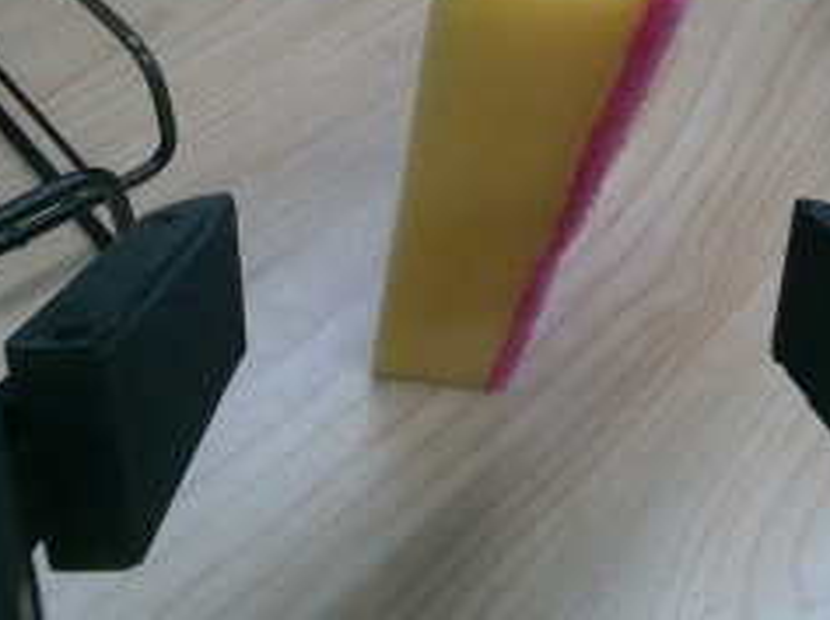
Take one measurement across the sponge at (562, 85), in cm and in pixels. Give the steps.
Actual size ≈ 2.7 cm
Edges: (425, 62), (639, 98)
Size in pixels = √((639 - 425)² + (98 - 62)²) = 217 px
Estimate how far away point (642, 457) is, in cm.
16.6
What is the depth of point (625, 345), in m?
0.18
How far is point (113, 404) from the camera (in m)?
0.07
